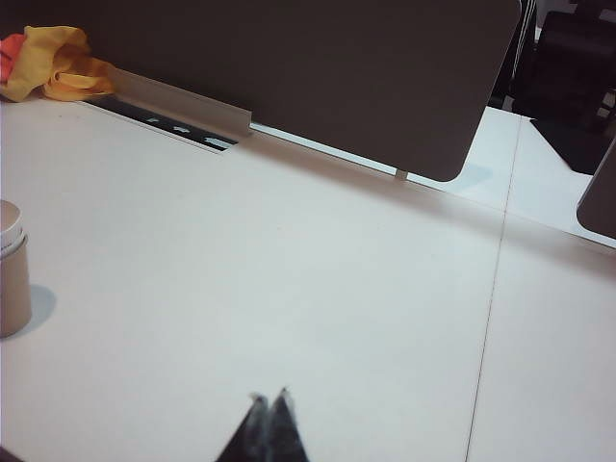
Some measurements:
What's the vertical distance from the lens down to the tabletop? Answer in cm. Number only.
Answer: 36.0
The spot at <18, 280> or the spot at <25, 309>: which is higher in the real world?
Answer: spot at <18, 280>
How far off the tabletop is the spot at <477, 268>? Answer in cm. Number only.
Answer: 0.0
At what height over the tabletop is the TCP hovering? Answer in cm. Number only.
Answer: 27.6
